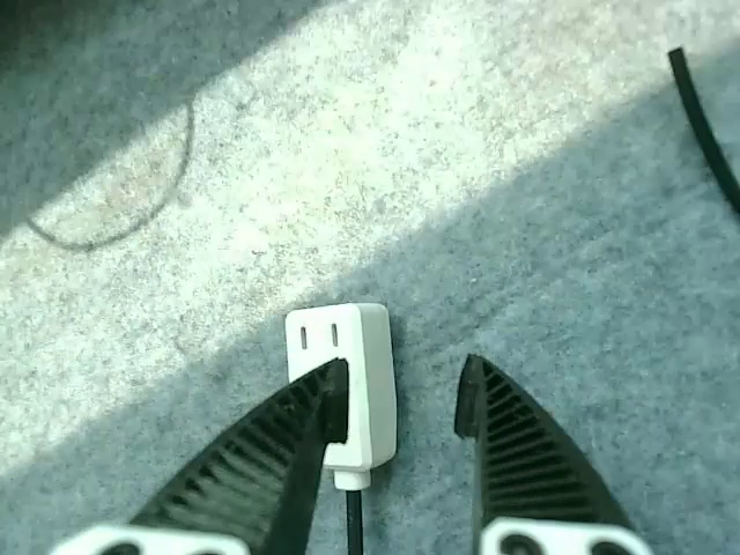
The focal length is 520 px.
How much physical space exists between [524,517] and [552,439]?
0.020m

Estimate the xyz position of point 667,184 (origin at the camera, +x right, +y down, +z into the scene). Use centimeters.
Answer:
(8.9, -2.9, 16.3)

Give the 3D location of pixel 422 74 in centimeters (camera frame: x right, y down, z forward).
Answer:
(1.4, -7.2, 18.4)

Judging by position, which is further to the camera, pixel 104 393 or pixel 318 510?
pixel 104 393

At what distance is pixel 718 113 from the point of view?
0.532ft

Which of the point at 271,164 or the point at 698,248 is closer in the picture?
the point at 698,248

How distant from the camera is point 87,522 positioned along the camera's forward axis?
0.195 meters

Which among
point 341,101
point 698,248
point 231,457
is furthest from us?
point 341,101

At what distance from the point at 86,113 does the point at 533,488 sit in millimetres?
217

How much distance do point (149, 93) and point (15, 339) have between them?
0.112m

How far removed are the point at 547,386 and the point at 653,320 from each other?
0.124ft

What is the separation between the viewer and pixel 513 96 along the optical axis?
17.6 centimetres

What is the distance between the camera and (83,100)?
0.213 m

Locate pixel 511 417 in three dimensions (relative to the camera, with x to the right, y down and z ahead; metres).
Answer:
(0.026, 0.028, 0.104)

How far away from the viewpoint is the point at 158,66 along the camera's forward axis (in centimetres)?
20.7

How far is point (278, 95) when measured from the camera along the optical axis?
0.195m

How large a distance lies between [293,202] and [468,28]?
87 mm

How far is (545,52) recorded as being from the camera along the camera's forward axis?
0.175 m

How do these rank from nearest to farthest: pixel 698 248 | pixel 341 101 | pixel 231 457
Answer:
pixel 231 457 → pixel 698 248 → pixel 341 101

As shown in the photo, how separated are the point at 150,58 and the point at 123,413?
0.139m

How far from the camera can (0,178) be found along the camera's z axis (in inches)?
8.57

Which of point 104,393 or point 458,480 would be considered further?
point 104,393

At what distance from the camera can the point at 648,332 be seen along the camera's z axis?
0.160 metres
